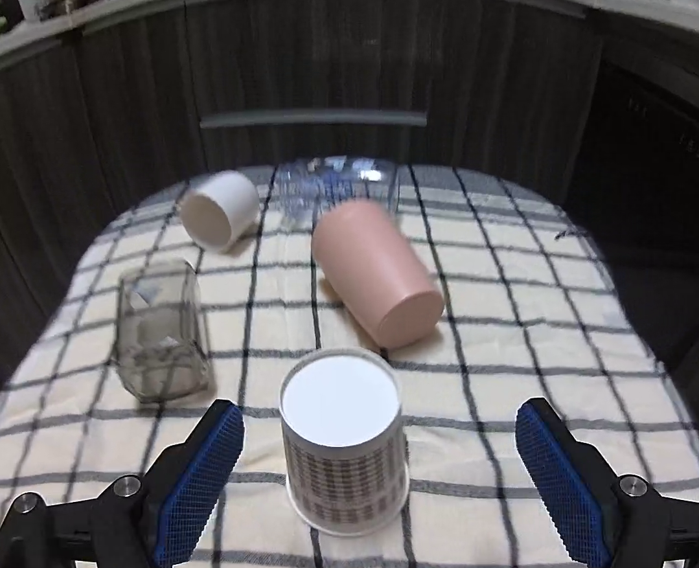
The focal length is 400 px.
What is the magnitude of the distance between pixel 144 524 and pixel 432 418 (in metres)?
0.217

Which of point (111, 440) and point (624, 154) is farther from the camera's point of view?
point (624, 154)

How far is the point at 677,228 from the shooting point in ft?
1.638

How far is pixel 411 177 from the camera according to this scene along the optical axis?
1.687ft

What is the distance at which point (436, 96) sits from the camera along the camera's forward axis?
2.864 feet

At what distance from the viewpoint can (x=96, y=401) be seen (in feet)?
0.838

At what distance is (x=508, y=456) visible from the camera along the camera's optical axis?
8.81 inches

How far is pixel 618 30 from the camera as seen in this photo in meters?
0.588

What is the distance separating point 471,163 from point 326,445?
0.969 meters

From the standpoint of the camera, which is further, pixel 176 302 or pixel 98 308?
pixel 98 308

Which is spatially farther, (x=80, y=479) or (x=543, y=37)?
(x=543, y=37)

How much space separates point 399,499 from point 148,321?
0.197m

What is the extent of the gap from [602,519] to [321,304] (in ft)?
0.960

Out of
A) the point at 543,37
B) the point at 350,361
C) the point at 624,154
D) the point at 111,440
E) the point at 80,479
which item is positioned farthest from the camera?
the point at 543,37

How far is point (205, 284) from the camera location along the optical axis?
36.2cm

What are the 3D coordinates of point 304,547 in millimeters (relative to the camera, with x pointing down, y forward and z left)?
(146, 186, 28)

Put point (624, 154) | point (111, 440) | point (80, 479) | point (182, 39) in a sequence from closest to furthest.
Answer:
point (80, 479) → point (111, 440) → point (624, 154) → point (182, 39)

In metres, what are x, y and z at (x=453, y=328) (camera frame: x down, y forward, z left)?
(0.036, 0.313, -0.084)

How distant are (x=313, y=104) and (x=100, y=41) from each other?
0.661m

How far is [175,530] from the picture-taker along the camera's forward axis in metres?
0.068

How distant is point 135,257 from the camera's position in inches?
15.59

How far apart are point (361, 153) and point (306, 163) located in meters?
0.633

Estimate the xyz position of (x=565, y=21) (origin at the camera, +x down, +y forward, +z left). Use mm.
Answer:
(-628, 682, -490)
